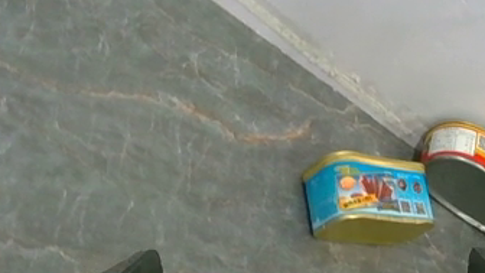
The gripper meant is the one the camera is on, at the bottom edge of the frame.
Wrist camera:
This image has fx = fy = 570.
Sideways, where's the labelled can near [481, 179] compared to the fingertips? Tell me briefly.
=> Looks like 0.142 m to the right.
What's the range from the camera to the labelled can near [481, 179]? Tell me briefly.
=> About 0.489 m from the camera.
